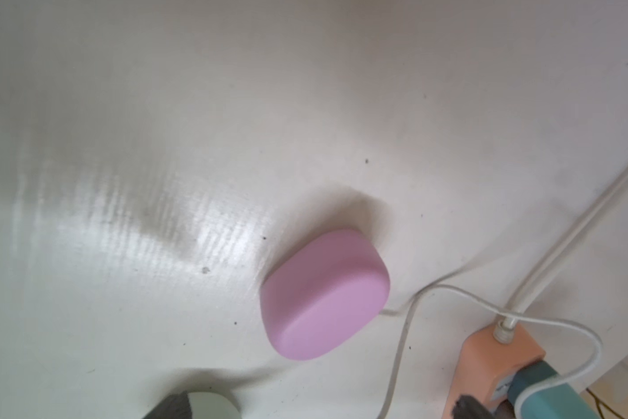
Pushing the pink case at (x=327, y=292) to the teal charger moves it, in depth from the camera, farther
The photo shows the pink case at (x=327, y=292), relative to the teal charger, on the left.
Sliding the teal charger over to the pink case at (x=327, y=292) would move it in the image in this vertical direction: up.
